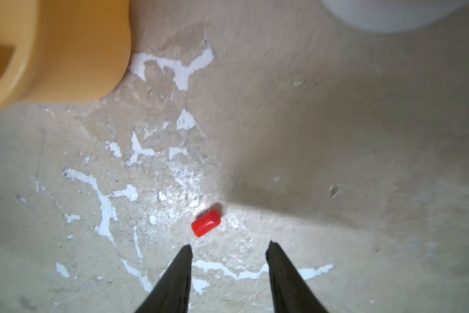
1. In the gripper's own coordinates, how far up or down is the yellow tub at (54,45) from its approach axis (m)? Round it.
up by 0.09 m
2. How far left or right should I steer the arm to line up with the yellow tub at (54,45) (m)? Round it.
left by 0.07 m
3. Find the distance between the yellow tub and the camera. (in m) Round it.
roughly 0.07 m
